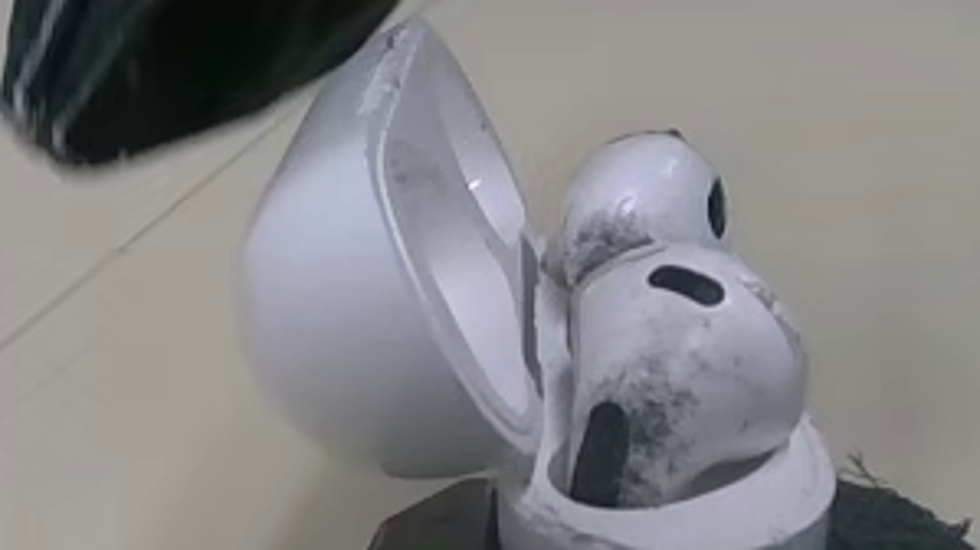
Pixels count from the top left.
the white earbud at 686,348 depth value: 0.076 meters
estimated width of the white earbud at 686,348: 0.014 meters
